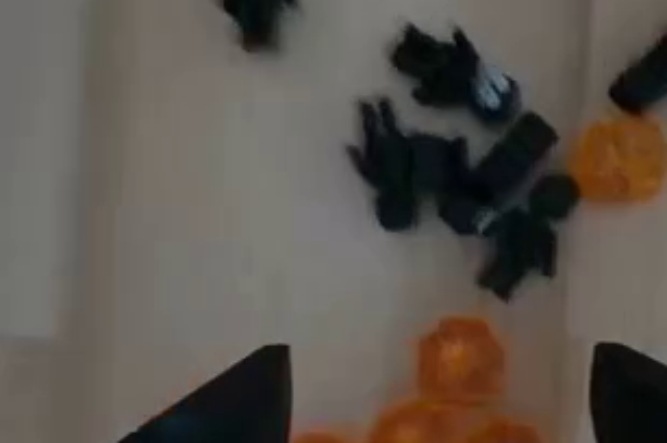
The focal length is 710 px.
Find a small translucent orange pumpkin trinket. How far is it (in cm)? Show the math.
Pixel: (461, 350)
Edges: (420, 360), (505, 360)
Apparent size = 505 - 420 = 85 px
True size ~ 2.2 cm
Depth = focal length * true size / apparent size = 710 * 2.2 / 85 = 18.4 cm
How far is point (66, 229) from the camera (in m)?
0.20
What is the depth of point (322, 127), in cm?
19.2
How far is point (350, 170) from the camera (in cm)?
19.1
